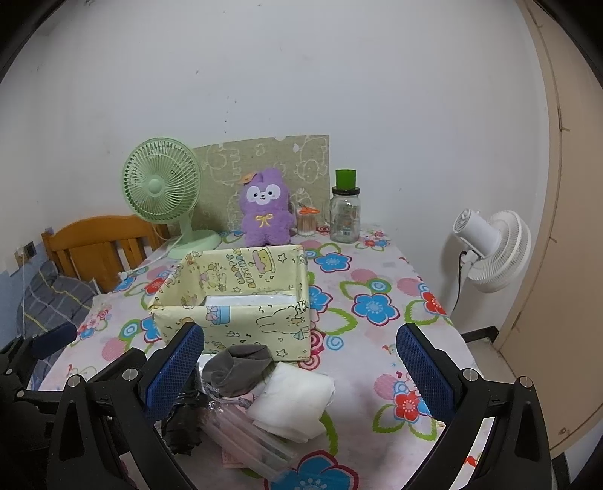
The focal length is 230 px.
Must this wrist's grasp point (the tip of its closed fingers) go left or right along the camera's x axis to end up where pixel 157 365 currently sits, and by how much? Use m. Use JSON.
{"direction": "left", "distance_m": 0.055}

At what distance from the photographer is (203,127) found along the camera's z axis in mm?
578

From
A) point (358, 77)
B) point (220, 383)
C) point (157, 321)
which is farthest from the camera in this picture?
point (358, 77)

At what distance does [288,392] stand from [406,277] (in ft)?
1.099

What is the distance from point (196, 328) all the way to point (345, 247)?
1.671 ft

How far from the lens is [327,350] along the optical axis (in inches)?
11.58

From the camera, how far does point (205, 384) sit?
211 mm

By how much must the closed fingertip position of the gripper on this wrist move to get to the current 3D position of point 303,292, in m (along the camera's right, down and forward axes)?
(0.002, 0.001, 0.123)

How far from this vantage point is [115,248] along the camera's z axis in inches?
29.17

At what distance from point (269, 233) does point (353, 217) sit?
0.217 m

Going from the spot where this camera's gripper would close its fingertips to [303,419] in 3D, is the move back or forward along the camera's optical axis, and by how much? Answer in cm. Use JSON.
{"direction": "forward", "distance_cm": 5.3}

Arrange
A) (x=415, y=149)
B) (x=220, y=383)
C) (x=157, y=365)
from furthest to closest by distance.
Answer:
(x=415, y=149)
(x=220, y=383)
(x=157, y=365)

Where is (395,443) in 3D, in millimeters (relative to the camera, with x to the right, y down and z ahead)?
(98, 189, 165)

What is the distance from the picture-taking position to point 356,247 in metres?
0.574

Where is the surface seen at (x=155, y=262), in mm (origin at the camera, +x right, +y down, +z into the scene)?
(-402, 11, 558)

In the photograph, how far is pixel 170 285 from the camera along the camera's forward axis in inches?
11.37

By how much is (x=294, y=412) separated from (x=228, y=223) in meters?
0.634

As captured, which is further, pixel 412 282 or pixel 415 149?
pixel 415 149

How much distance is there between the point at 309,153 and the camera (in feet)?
2.049

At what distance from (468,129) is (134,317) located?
1.080m

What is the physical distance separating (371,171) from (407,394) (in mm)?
607

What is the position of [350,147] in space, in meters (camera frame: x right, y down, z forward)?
(0.147, -0.322, 0.615)

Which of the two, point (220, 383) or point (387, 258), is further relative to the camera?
point (387, 258)

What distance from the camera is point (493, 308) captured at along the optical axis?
3.071 feet

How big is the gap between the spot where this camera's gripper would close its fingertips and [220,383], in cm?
13.3

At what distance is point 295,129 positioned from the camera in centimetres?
59.3
